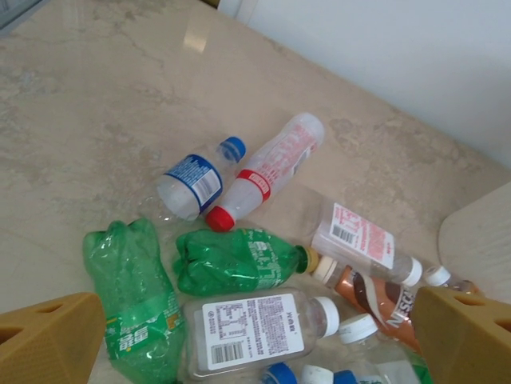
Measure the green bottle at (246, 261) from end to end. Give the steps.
True size ~ 15.8 cm
Edge pixels: (174, 263), (317, 260)
Apparent size = sqrt((317 - 174)**2 + (263 - 260)**2) = 143 px
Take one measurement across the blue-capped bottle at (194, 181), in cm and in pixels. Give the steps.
True size ~ 5.2 cm
Edge pixels: (179, 162), (211, 202)
Apparent size = sqrt((211 - 179)**2 + (202 - 162)**2) = 51 px
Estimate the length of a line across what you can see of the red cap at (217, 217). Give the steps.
True size ~ 2.9 cm
Edge pixels: (210, 211), (229, 229)
Apparent size = sqrt((229 - 210)**2 + (229 - 211)**2) = 26 px
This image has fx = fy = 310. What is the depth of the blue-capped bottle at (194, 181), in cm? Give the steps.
Depth = focal length * true size / apparent size = 310 * 5.2 / 51 = 31.6 cm
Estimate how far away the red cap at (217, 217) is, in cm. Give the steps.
Depth = focal length * true size / apparent size = 310 * 2.9 / 26 = 34.6 cm
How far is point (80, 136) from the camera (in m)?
0.35
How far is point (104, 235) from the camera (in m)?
0.25
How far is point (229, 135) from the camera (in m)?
0.43
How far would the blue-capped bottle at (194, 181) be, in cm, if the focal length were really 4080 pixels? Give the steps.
Depth = focal length * true size / apparent size = 4080 * 5.2 / 51 = 416.0 cm
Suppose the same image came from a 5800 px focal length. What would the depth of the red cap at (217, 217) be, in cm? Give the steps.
Depth = focal length * true size / apparent size = 5800 * 2.9 / 26 = 646.9 cm
